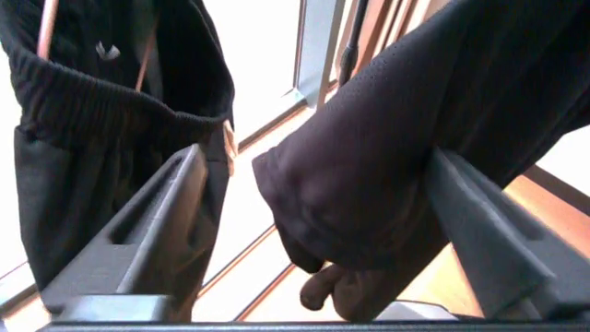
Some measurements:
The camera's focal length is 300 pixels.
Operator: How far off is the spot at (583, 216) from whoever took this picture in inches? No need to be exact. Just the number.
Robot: 53
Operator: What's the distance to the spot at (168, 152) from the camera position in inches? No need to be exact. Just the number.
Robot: 8
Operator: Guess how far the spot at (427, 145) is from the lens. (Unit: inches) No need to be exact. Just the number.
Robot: 4
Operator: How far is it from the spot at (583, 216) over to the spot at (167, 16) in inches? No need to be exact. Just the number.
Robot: 72
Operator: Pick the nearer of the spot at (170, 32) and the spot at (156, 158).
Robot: spot at (156, 158)
